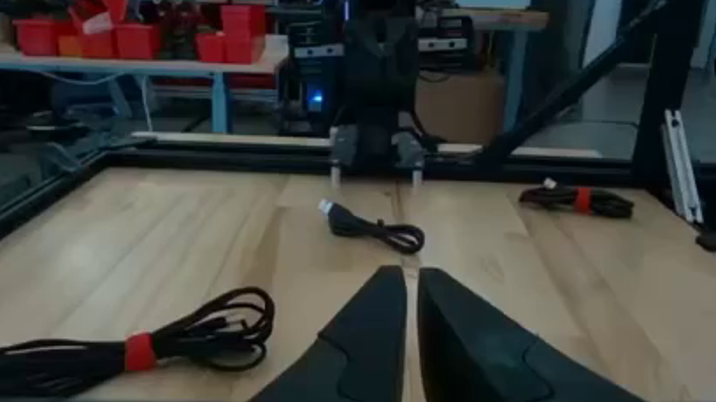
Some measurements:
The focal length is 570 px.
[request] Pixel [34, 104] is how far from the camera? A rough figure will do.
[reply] 139 in
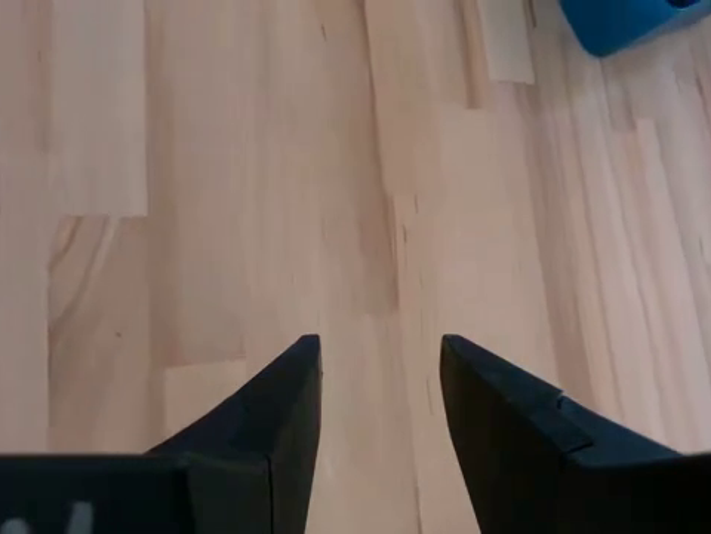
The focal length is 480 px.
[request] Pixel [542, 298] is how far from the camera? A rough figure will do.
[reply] 13 in
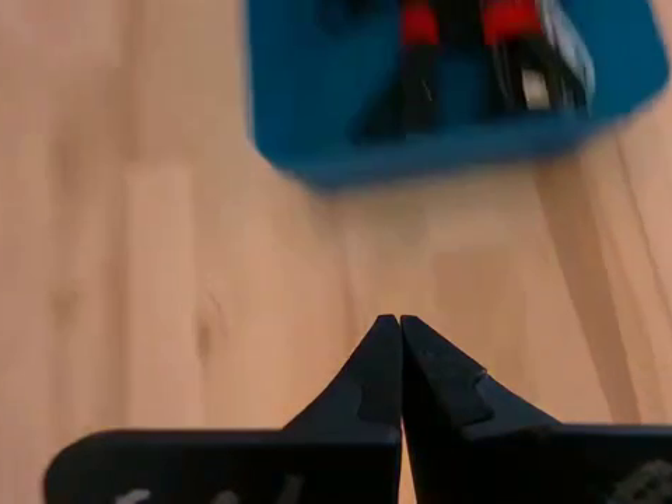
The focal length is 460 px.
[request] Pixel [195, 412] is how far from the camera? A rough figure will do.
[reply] 10 in
